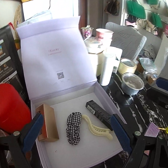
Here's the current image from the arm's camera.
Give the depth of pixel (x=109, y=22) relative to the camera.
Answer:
676 millimeters
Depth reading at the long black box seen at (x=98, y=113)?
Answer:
250 millimeters
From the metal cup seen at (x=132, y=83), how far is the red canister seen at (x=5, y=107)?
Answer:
442 millimeters
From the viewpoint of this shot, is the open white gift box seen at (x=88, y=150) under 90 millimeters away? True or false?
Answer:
False
